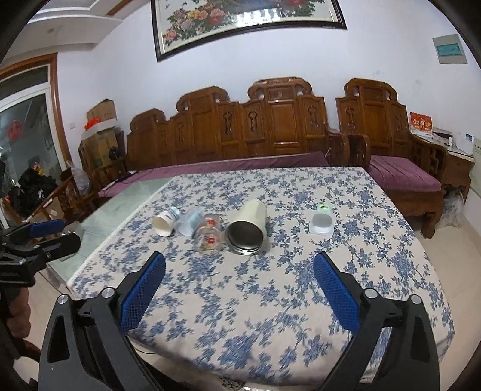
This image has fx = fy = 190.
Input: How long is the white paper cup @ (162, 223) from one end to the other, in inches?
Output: 3.8
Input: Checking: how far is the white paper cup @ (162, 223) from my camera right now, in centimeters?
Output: 50.4
